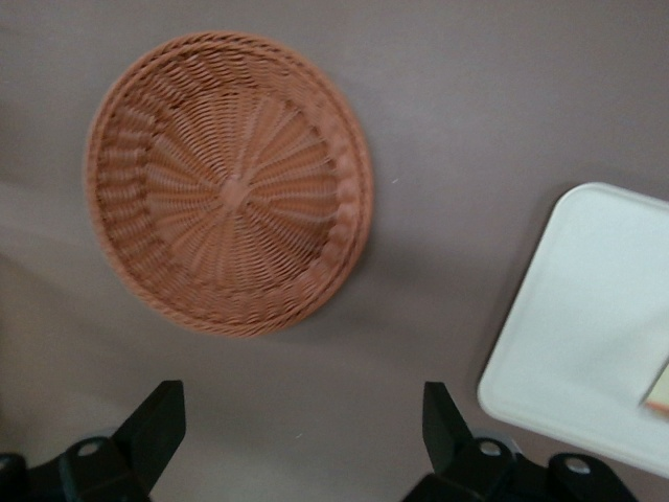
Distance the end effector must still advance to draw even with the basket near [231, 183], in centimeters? 28.7cm or so.
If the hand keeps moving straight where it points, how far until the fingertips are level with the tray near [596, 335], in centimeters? Something like 24.5cm.
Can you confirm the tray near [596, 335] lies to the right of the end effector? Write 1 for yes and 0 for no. 1
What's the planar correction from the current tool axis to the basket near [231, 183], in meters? The gripper should go 0.099m left and 0.084m up.
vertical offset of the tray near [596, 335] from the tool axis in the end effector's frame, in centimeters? You'd move 7.1cm down.
